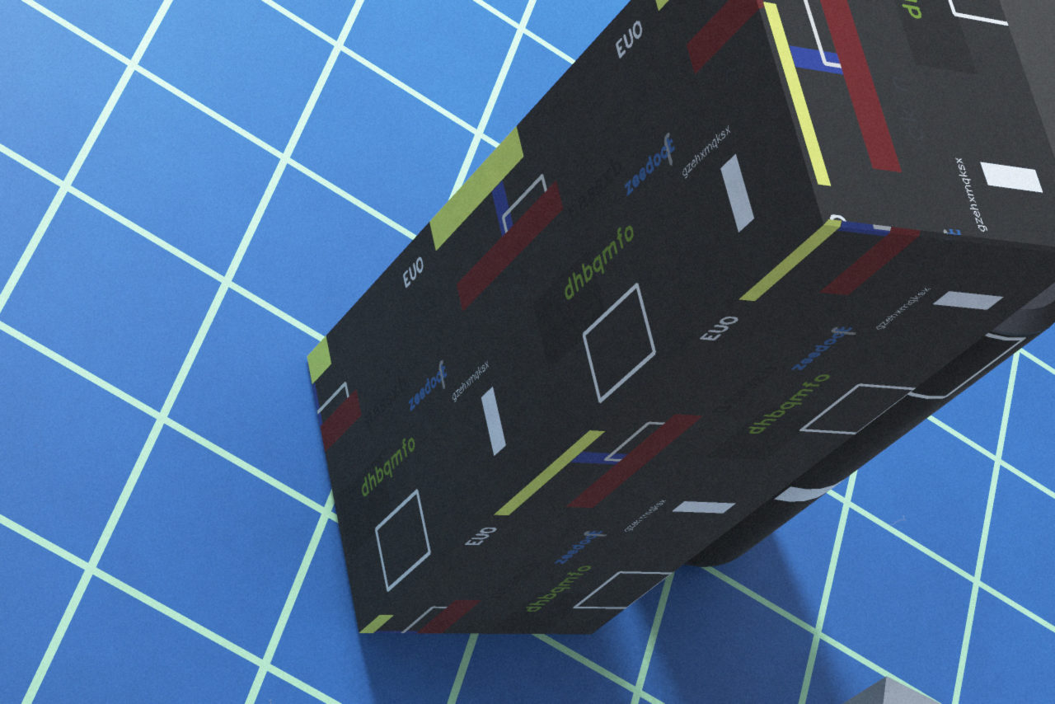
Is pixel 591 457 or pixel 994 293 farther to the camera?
pixel 591 457

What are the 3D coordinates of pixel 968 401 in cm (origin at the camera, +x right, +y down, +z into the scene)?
(13.0, 1.5, 72.5)

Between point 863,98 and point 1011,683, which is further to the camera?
point 1011,683

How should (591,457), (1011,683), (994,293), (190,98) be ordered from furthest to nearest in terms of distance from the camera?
(1011,683) > (190,98) > (591,457) > (994,293)

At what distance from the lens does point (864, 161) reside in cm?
45.2

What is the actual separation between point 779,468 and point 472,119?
0.591 feet

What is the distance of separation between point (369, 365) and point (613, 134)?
0.109m

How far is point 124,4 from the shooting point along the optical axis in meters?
0.634

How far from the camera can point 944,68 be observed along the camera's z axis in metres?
0.478

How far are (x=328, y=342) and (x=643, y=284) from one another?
133 millimetres

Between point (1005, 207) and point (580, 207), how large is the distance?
8.9 centimetres

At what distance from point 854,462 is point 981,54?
0.137 m

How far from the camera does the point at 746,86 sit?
461 millimetres

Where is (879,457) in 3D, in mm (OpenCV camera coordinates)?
(99, 30, 694)

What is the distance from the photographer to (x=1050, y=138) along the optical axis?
0.810 m

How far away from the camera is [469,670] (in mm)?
587

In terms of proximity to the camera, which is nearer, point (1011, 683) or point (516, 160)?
point (516, 160)

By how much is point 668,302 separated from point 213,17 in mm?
216

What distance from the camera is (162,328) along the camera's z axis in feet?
1.937

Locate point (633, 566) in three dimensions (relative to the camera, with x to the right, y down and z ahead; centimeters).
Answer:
(2.5, 5.0, 57.4)

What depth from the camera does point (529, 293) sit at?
522mm

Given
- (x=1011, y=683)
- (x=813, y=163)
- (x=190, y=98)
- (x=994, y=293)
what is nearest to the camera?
(x=813, y=163)

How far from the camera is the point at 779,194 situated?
17.75 inches
